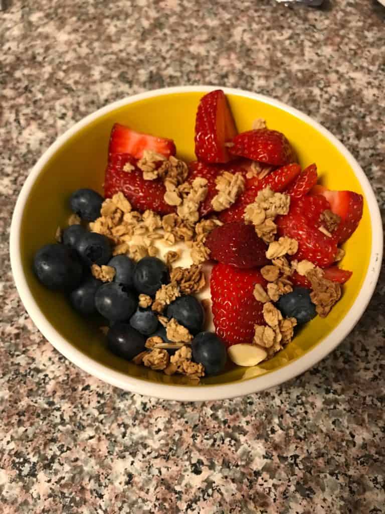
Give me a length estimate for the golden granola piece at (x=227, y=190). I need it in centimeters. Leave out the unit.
1.8

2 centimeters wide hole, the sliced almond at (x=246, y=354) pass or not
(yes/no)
yes

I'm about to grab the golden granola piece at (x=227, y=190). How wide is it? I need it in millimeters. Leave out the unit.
10

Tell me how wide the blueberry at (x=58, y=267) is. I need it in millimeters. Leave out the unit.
17

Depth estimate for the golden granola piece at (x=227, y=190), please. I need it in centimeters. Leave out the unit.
30.6

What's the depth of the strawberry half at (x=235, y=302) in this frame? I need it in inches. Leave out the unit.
11.0

